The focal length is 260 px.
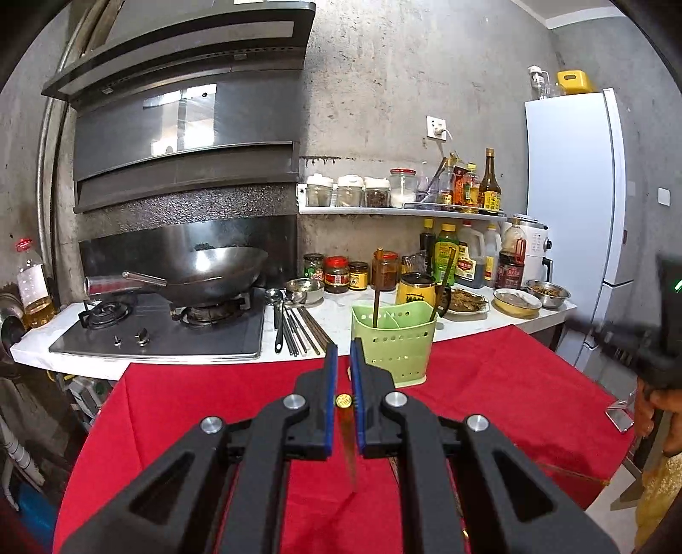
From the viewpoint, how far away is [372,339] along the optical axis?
0.395 m

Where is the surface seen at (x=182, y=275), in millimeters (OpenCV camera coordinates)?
(-487, -36, 704)

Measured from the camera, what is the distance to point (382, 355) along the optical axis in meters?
0.411

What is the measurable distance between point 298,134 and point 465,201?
2.074 feet

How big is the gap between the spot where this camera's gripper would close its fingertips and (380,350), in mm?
290

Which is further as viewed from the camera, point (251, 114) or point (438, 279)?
point (438, 279)

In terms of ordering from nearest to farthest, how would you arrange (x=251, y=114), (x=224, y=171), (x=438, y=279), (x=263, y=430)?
(x=263, y=430)
(x=251, y=114)
(x=224, y=171)
(x=438, y=279)

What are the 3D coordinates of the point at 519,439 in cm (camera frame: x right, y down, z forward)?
(28.0, 23.8, 28.9)

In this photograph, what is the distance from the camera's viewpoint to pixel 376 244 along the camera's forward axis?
940 millimetres

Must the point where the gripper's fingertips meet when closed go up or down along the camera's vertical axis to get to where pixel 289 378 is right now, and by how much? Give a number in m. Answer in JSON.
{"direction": "down", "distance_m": 0.134}

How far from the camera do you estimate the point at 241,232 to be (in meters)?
0.820

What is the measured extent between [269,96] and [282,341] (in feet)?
2.370

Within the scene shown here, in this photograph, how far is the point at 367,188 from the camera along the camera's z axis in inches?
30.60

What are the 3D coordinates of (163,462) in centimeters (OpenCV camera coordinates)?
(-4.7, 4.6, 4.6)

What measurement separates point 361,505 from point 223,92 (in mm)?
1013

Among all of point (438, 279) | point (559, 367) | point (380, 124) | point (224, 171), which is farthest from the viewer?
point (438, 279)

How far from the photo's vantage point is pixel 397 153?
0.840m

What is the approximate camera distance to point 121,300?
653 mm

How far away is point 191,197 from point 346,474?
87.8 cm

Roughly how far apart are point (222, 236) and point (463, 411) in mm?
836

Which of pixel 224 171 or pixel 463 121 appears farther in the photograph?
pixel 463 121

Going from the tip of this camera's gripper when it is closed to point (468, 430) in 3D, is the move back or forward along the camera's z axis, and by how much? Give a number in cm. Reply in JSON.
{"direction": "back", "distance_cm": 7.0}

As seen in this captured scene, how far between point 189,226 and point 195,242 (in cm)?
6.1

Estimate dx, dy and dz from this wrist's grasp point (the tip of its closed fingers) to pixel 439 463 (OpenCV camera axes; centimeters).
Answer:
(2.4, 0.8, -8.1)

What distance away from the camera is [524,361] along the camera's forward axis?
47.7 centimetres

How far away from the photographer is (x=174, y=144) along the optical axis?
0.618 metres

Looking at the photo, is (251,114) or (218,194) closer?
(251,114)
